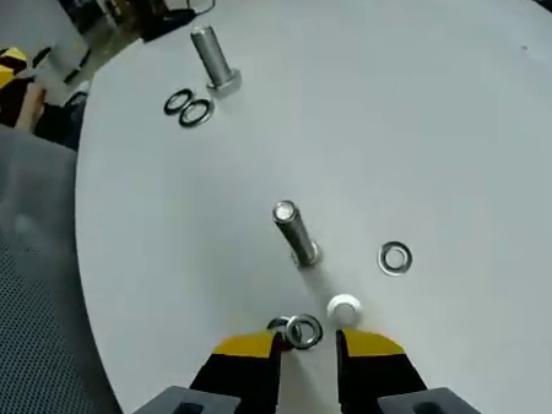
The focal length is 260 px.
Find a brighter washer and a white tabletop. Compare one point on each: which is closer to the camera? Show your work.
Brighter washer: at (344, 309), depth ≈ 12.9 cm
White tabletop: at (477, 107), depth ≈ 16.9 cm
Comparison: 12.9 < 16.9
Closer to the camera: brighter washer
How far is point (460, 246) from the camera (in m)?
0.132
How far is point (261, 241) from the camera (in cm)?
15.1
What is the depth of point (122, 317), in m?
0.143
